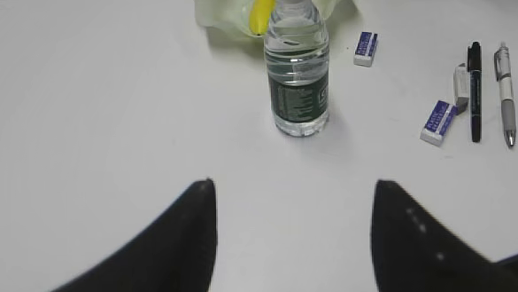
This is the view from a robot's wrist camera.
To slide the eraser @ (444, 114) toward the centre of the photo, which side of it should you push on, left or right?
right
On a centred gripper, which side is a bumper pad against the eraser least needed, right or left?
left
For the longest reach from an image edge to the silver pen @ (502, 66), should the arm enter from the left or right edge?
left
